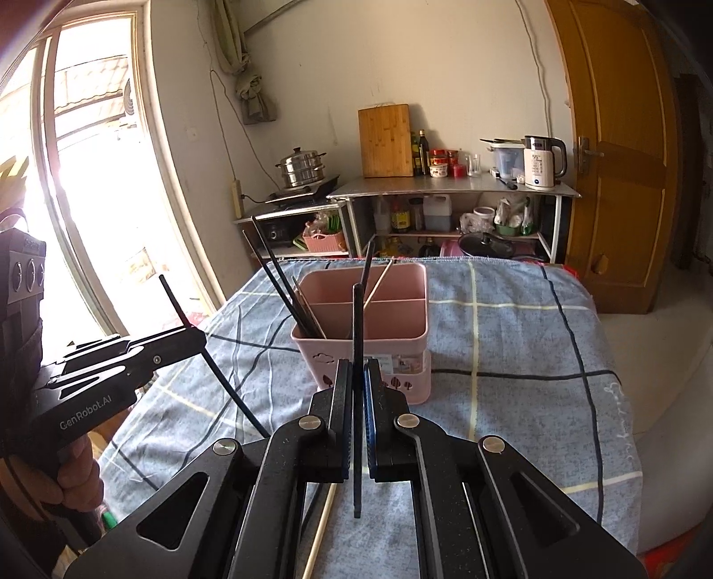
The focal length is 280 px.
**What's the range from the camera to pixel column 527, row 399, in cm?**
26.8

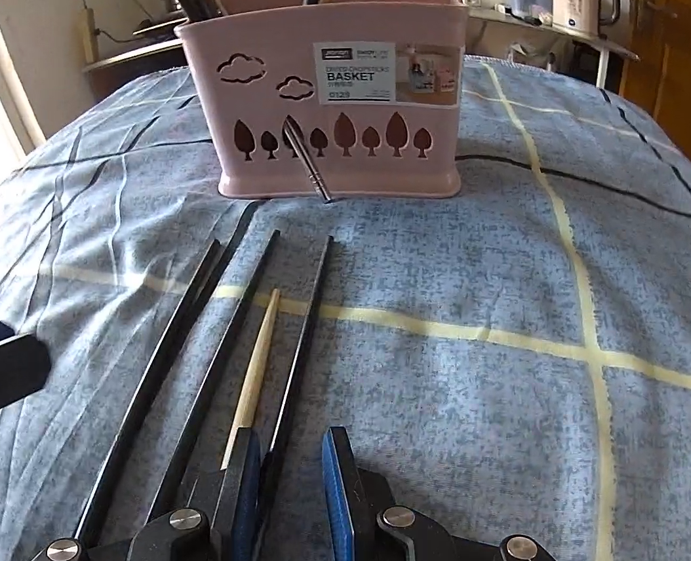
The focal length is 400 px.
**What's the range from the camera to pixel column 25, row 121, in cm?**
101.7

